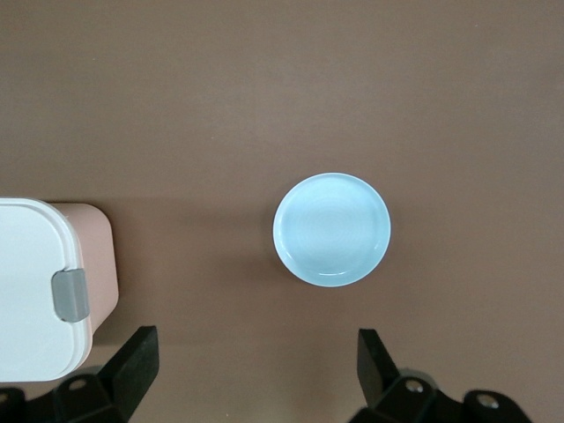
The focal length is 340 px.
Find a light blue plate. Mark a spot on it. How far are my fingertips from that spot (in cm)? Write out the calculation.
Where the fingertips would meet: at (261, 337), depth ≈ 16.4 cm
Light blue plate: at (331, 228), depth ≈ 55.2 cm
Ahead = object depth - fingertip depth = 55.2 - 16.4 = 38.8 cm
Right of the fingertips ≈ 8.8 cm
Down from the fingertips ≈ -3.4 cm
Total distance = sqrt(ahead^2 + right^2 + down^2) = sqrt(38.8^2 + 8.8^2 + (-3.4)^2) = 39.9 cm
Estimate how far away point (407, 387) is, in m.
0.104
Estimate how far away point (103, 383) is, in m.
0.114
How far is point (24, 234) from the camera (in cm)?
39.6
